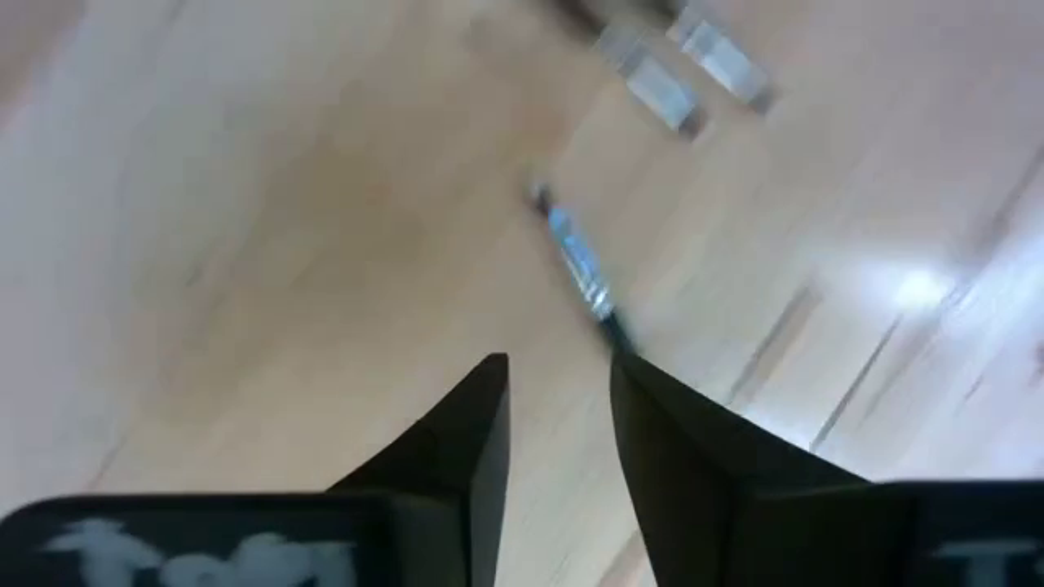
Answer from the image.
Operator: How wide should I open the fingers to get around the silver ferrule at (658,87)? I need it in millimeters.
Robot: Around 11mm across.
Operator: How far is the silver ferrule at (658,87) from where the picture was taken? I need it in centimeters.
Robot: That's 13.4cm.
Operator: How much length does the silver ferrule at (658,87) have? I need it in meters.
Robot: 0.035m end to end.
